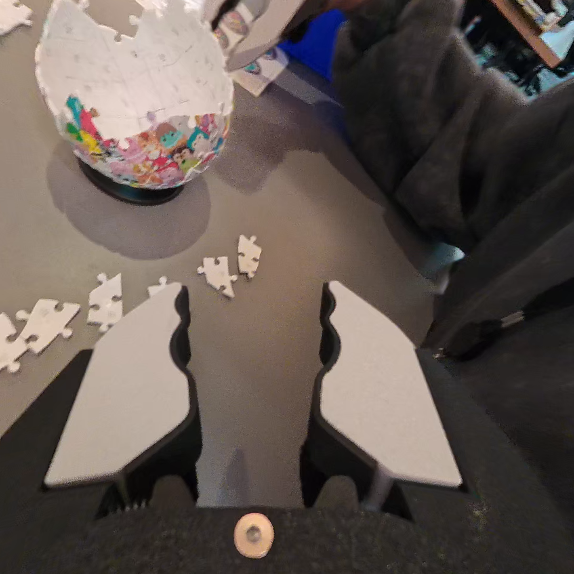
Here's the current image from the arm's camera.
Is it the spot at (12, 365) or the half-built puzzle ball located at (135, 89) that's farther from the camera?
The half-built puzzle ball located at (135, 89)
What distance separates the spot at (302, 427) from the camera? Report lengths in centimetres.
~26.6 centimetres
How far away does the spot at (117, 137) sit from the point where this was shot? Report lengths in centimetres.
~20.0 centimetres
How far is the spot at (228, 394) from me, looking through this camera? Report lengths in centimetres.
~24.7 centimetres
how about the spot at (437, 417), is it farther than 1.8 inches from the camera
Yes
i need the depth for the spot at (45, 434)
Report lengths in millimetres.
~61 millimetres
